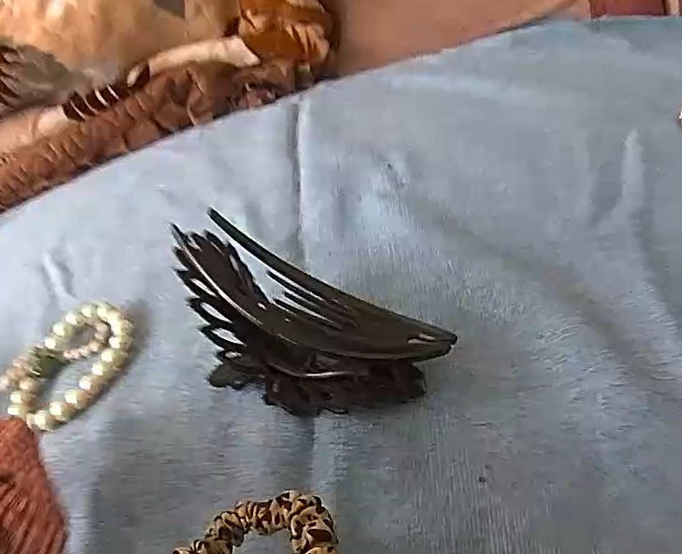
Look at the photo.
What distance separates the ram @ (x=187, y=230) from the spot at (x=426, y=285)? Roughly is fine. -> not in view
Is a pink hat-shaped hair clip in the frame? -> no
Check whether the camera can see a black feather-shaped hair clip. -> yes
